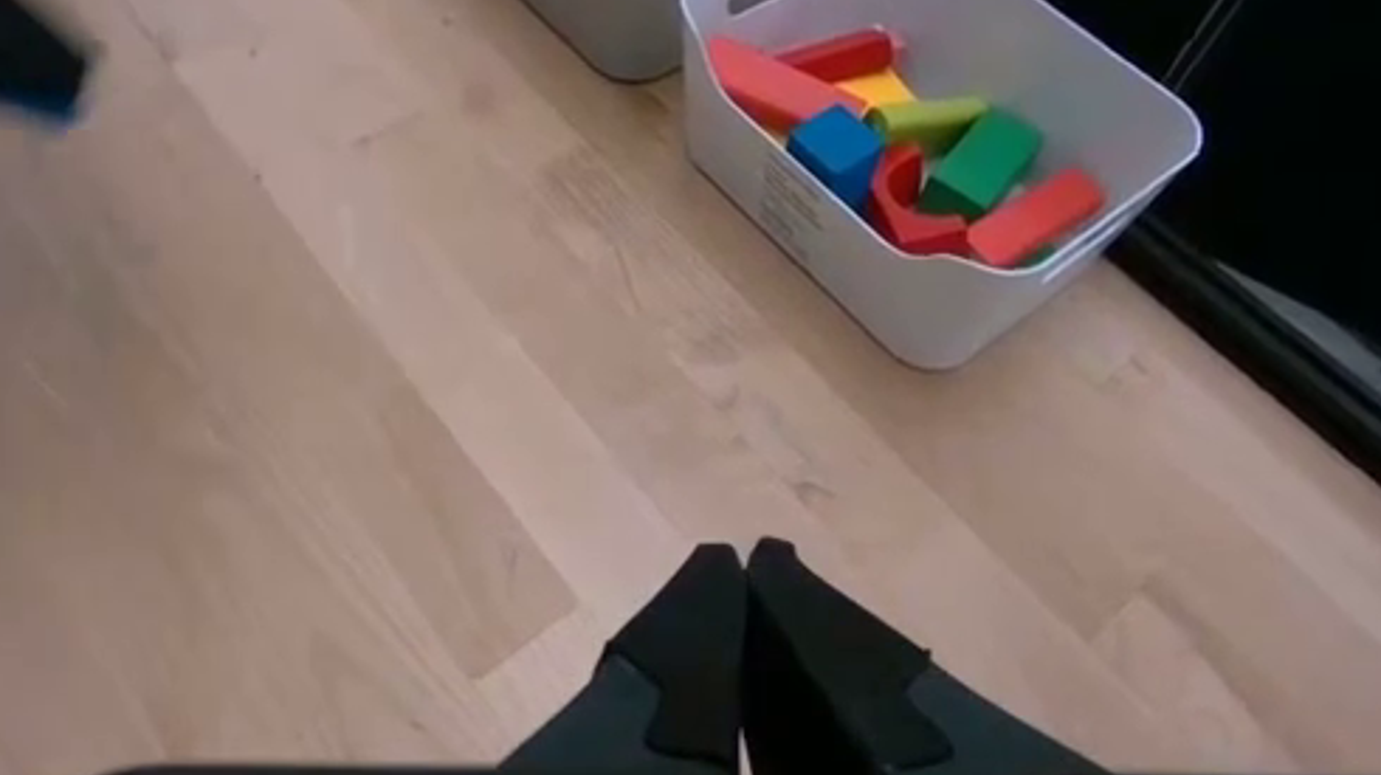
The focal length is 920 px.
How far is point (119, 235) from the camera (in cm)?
40.6
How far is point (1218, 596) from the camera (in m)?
0.358
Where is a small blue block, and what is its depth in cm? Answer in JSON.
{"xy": [838, 147], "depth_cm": 37.2}
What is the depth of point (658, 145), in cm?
45.5
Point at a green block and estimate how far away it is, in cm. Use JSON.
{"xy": [987, 159], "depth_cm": 41.7}
